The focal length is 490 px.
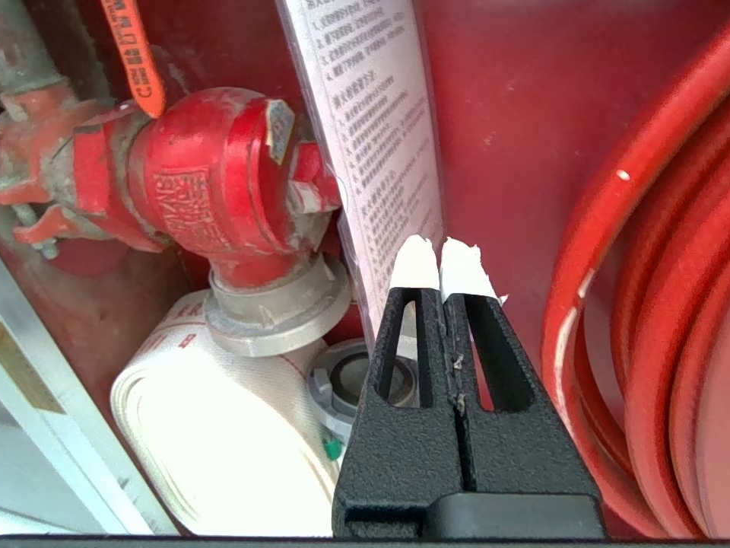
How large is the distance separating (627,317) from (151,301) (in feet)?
1.284

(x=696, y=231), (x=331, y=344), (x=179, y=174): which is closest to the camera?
(x=696, y=231)

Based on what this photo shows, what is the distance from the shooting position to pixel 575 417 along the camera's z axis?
0.894 feet

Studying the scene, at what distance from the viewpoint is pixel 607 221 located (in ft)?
0.724

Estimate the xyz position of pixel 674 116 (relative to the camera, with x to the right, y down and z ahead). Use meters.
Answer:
(0.129, -0.065, 0.195)

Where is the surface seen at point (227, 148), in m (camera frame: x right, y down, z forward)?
(-0.070, -0.065, 0.260)

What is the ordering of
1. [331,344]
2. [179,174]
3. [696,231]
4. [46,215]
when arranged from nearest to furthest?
[696,231], [179,174], [46,215], [331,344]

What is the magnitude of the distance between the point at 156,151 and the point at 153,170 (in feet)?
0.036

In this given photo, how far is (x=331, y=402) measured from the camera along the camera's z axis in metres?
0.388

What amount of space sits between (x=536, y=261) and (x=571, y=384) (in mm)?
115

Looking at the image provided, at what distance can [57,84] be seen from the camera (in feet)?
1.055

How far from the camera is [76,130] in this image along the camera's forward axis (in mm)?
306

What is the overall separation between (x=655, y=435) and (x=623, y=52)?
0.209 meters

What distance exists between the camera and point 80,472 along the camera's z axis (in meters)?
0.439

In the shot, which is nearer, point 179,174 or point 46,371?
point 179,174

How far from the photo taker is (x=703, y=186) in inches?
8.05

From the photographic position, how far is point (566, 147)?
306mm

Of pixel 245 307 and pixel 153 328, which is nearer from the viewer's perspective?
pixel 245 307

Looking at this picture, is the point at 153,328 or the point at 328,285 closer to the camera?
the point at 328,285

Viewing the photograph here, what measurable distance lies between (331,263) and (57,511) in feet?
1.430

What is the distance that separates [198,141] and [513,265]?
233 millimetres

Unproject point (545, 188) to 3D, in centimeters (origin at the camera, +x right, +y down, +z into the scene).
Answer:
(12.3, -5.8, 32.5)

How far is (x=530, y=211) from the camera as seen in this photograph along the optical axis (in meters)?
0.338
